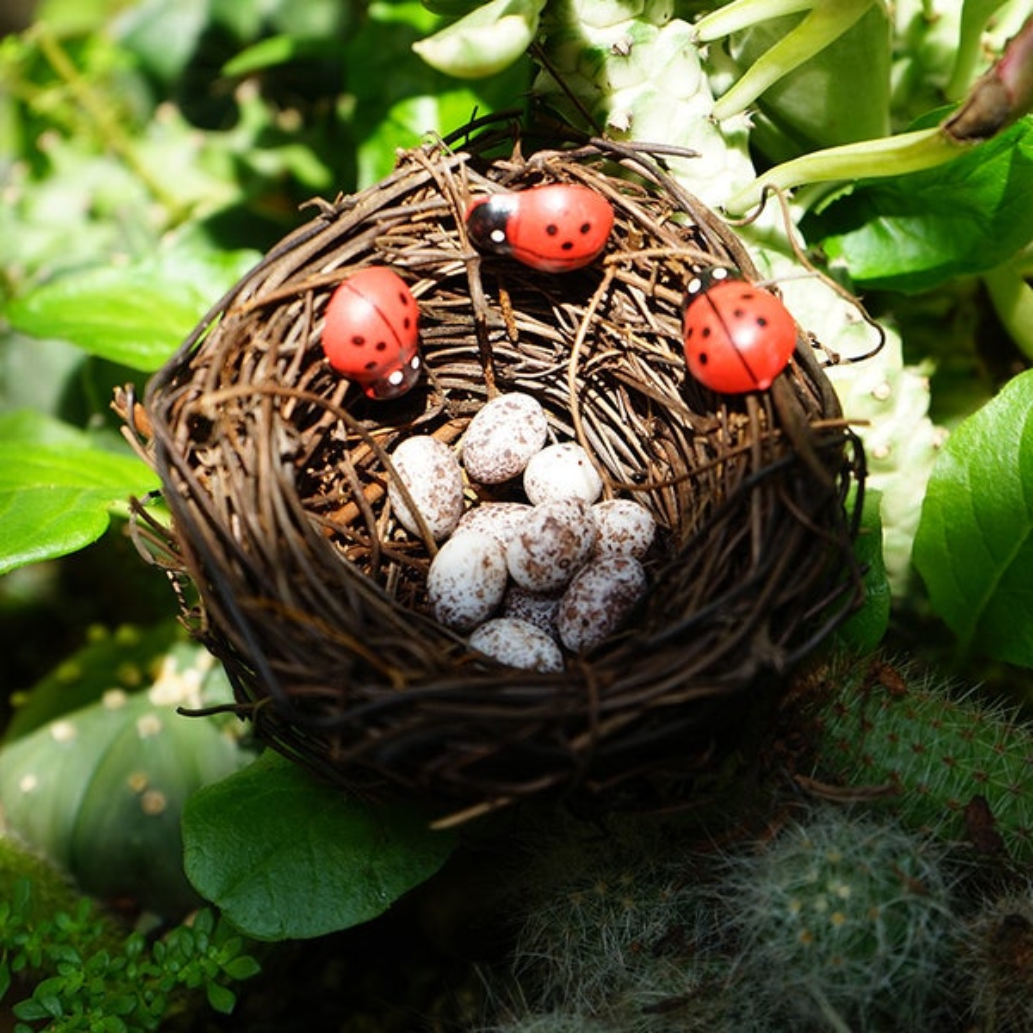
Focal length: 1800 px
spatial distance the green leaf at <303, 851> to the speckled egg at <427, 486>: 2 inches
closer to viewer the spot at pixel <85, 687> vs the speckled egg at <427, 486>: The speckled egg at <427, 486>
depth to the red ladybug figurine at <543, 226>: 9 inches
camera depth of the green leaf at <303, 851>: 9 inches
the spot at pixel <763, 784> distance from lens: 9 inches
